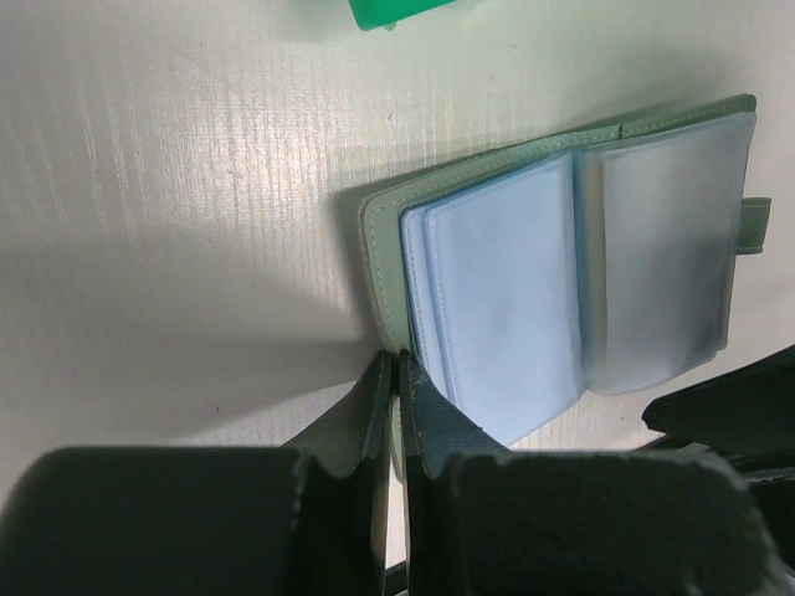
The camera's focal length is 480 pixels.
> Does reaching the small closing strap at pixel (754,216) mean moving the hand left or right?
It's right for the small closing strap at pixel (754,216).
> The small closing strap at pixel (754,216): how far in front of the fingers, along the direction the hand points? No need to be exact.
Estimated 0.06 m.
